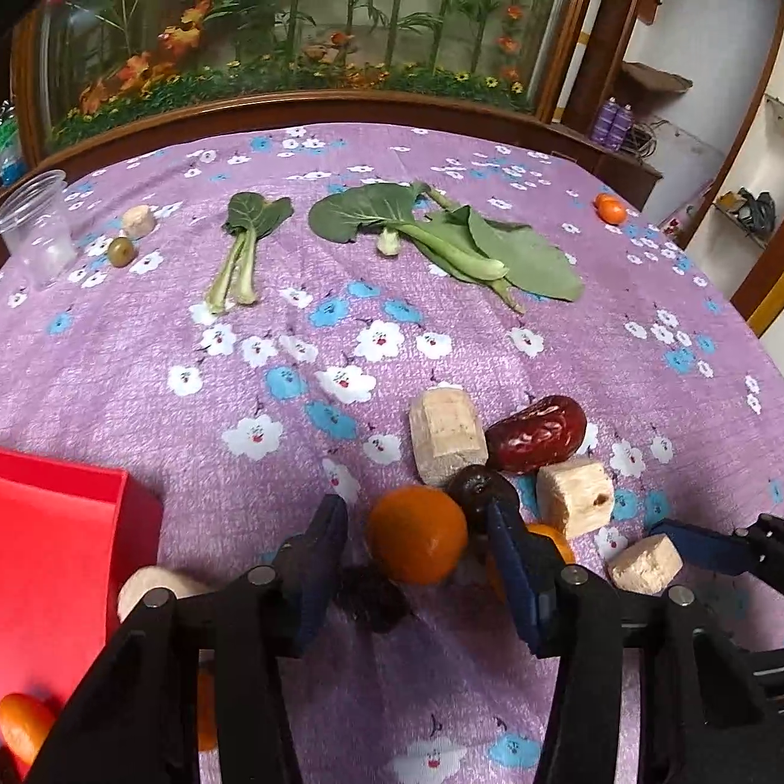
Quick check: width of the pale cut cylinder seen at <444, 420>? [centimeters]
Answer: I'd say 2.7 cm.
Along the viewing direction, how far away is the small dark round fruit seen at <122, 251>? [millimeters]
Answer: 189 mm, roughly.
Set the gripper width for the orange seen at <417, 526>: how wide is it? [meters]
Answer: It's about 0.033 m across.
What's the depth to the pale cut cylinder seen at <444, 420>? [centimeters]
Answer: It's 13.9 cm away.
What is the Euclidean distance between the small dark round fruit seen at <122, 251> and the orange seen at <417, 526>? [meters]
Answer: That's roughly 0.275 m.
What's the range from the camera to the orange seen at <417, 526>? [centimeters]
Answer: Approximately 11.2 cm.
